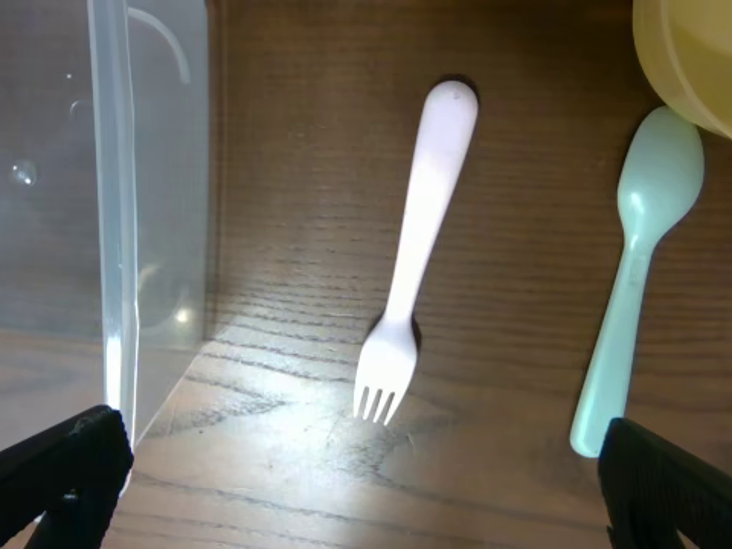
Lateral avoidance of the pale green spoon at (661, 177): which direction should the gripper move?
left
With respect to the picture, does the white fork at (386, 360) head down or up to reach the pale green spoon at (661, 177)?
up
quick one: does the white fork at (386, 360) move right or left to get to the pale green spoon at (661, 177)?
right
